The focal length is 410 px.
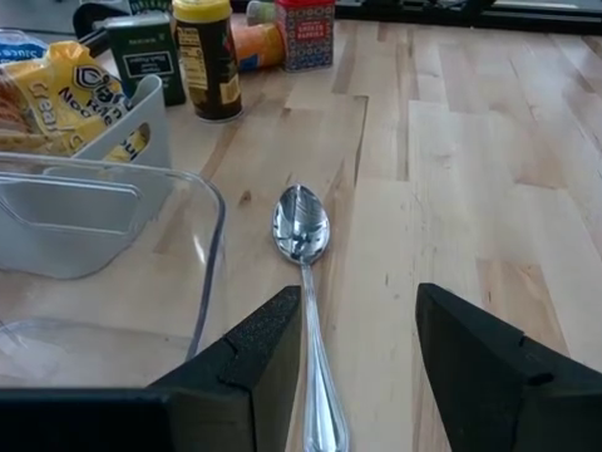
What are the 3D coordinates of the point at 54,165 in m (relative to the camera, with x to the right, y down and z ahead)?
(-0.129, -0.032, 0.219)

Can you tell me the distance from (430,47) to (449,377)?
0.57m

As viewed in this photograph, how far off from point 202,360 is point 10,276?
26.2cm

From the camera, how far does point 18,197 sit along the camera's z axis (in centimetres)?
20.9

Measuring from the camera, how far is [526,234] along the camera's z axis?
0.28 meters

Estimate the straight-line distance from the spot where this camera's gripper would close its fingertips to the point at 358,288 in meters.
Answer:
0.15

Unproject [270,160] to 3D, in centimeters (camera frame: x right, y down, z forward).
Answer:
(-2.6, -5.8, 35.9)

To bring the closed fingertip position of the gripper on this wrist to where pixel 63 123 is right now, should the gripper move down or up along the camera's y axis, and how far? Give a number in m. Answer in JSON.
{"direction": "up", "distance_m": 0.079}

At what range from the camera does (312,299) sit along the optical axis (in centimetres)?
24.5

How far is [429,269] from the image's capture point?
262mm

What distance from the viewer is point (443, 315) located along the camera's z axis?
0.277ft

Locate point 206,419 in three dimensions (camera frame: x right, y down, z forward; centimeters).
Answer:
(-1.0, 2.1, 4.4)

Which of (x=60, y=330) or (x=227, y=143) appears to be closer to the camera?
(x=60, y=330)

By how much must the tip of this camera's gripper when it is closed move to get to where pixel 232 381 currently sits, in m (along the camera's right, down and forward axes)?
(-0.026, 0.003, -0.048)

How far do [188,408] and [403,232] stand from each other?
0.26 m

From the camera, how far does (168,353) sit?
0.22 metres

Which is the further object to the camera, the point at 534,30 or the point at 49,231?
the point at 534,30

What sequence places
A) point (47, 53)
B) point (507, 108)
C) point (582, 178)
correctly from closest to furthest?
point (47, 53), point (582, 178), point (507, 108)

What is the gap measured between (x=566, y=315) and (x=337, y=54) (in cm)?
43.3

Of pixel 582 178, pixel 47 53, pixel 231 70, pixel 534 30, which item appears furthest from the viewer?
pixel 534 30

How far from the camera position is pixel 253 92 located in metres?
0.46

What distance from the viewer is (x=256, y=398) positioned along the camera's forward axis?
0.201ft

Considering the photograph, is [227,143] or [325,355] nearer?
[325,355]

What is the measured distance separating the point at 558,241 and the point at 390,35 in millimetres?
435

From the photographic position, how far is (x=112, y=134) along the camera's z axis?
0.822 ft

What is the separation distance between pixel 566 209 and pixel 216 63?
32.3 cm

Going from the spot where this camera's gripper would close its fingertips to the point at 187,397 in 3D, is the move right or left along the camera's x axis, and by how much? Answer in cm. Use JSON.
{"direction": "left", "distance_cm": 2.7}
